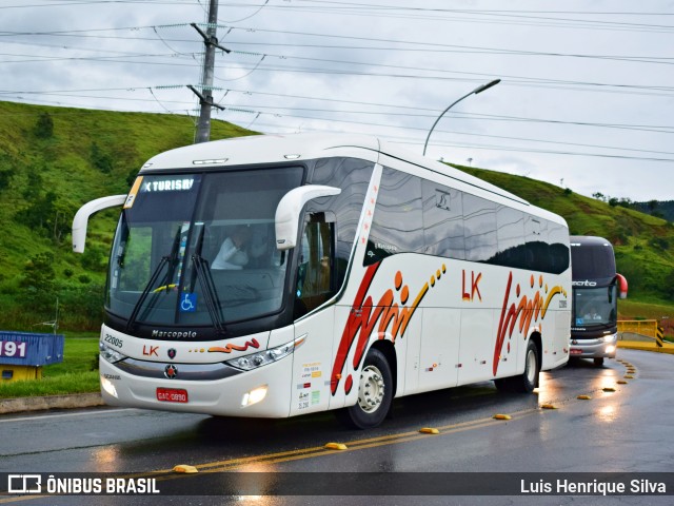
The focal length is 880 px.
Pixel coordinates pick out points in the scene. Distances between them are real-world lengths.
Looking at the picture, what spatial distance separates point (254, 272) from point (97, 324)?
70471mm

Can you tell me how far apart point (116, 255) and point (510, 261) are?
26.3ft

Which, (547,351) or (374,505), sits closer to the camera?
(374,505)

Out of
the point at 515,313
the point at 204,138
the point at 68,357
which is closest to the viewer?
the point at 515,313

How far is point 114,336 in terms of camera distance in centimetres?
956

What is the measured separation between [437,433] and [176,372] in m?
3.52

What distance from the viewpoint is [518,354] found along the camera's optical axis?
16109 mm

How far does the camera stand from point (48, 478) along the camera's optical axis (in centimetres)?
742

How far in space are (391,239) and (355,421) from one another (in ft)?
7.60

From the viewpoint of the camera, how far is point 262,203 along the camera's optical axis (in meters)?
9.53

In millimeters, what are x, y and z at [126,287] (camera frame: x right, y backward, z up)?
(-2297, -9648, -374)

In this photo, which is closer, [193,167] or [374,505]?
[374,505]

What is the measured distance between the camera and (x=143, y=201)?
10078 mm

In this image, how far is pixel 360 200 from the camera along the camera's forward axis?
34.4 feet

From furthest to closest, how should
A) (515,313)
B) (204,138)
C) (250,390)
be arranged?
(204,138)
(515,313)
(250,390)

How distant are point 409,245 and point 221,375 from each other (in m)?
3.74

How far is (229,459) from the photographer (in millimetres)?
8656

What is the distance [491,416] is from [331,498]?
628 centimetres

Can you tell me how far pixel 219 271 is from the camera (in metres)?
9.19

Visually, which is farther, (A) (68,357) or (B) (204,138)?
(A) (68,357)

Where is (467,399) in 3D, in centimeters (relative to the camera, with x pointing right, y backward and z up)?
(229, -1555, -257)

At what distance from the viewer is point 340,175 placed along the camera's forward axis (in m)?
10.1

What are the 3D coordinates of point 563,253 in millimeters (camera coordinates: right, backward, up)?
(5084, -19766, -12)
